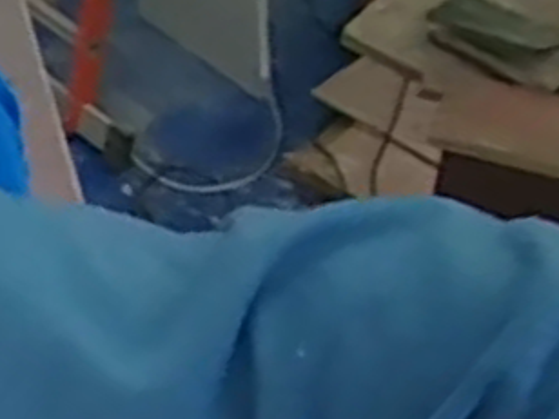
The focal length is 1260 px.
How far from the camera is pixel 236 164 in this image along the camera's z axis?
2.546m

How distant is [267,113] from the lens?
2.718 metres

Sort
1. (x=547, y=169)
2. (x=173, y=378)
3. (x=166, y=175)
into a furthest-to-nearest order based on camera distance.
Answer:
1. (x=166, y=175)
2. (x=547, y=169)
3. (x=173, y=378)

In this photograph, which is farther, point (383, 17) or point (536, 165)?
point (383, 17)

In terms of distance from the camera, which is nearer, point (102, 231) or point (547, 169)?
point (102, 231)

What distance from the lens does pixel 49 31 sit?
2.564 m

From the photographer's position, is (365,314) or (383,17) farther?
(383,17)

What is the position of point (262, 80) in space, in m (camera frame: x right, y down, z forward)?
(-0.039, -0.285, 2.798)

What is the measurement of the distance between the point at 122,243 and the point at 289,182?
228.3 cm

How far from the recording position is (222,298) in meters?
0.240

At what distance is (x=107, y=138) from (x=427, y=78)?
1.314 m

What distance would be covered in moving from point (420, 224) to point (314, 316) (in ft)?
0.103

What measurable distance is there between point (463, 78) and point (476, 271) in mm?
1156

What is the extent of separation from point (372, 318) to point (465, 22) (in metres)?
1.230

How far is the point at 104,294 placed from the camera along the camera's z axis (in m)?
0.239

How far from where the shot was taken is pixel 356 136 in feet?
8.107

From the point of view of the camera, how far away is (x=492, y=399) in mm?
217

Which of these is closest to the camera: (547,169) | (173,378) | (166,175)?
(173,378)

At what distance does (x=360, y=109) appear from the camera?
2.575m

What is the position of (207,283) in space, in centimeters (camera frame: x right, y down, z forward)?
(-1.4, 1.4, 24.2)

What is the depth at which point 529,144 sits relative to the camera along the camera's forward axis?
50.67 inches

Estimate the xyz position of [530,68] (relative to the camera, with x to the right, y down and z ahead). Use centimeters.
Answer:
(26.9, -15.2, 137.4)

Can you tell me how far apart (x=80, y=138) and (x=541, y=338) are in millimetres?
2407
